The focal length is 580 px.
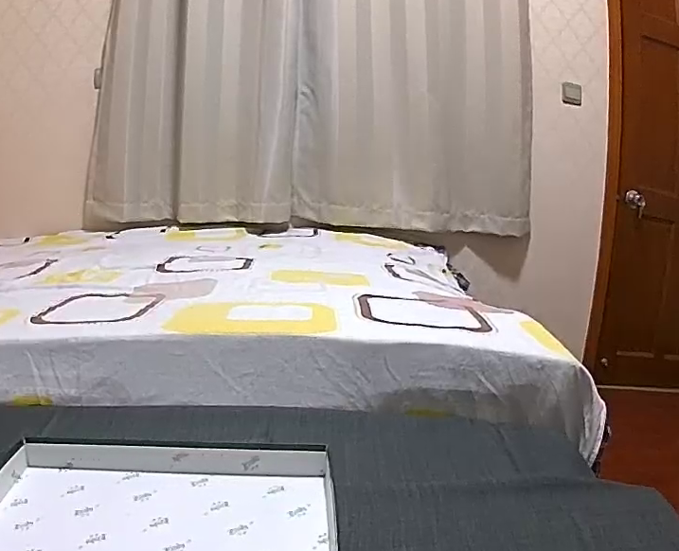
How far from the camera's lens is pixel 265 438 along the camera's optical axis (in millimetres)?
672

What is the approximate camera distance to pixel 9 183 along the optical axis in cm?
213.6

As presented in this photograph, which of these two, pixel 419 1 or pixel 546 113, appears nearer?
pixel 419 1

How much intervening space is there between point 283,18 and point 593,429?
1774mm

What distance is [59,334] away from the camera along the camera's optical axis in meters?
0.814

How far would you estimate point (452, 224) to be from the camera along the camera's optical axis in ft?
7.102

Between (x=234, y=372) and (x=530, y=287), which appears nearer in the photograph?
(x=234, y=372)

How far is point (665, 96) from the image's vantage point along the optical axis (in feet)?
7.123

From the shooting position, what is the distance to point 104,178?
2.110 meters

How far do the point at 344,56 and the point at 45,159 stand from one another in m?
1.233

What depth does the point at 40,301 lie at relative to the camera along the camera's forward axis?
1.047m

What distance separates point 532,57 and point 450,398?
5.993ft

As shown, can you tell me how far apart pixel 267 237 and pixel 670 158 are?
68.65 inches

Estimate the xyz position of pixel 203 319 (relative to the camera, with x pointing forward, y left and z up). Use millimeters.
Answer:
(873, 208, -65)

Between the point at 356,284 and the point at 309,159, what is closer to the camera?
the point at 356,284

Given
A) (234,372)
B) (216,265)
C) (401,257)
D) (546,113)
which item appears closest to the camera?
(234,372)

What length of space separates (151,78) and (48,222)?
724mm

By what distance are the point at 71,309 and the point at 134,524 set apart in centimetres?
63.2

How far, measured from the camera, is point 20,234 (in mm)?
2170

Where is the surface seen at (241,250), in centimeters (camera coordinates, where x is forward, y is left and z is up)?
(171.3, 28.9, 7.8)

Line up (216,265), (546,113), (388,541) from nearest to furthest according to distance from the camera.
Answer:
1. (388,541)
2. (216,265)
3. (546,113)

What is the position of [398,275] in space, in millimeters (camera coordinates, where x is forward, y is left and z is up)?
(1391, -140, 1)

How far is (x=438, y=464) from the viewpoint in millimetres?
622
